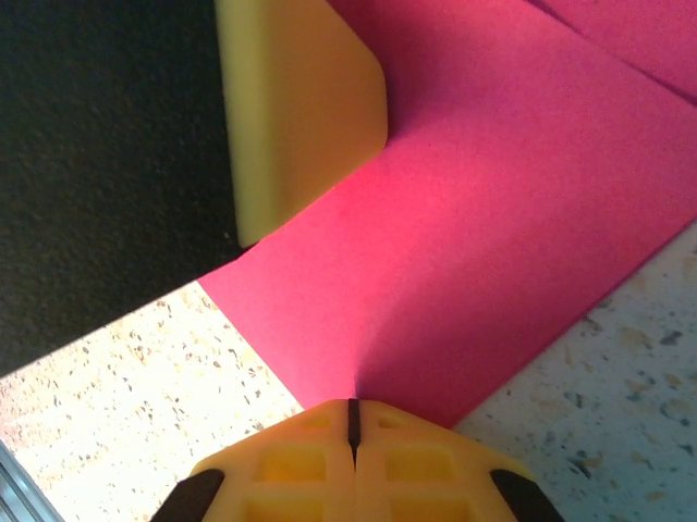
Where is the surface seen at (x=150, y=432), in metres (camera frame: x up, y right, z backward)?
(-0.058, -0.069, -0.147)

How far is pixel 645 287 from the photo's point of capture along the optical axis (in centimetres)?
6.2

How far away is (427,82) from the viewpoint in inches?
2.90

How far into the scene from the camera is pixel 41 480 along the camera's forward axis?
0.707ft

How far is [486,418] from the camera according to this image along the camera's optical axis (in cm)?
7.9

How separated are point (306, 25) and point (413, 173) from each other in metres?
0.03

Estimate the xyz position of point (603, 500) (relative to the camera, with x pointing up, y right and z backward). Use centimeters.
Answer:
(-3.9, 4.2, -7.1)

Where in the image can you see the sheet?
[490,196]

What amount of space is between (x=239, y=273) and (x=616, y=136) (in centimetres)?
8.4

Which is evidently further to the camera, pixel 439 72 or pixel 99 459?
pixel 99 459

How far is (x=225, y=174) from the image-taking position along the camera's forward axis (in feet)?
0.15

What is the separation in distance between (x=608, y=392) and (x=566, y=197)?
0.104ft

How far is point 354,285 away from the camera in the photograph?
0.294 feet

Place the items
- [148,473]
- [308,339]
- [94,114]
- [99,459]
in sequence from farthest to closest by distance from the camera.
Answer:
[99,459] → [148,473] → [308,339] → [94,114]

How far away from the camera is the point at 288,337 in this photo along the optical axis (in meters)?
0.10

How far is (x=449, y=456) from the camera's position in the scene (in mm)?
68

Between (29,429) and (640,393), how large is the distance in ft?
0.85

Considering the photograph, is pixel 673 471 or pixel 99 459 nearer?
pixel 673 471
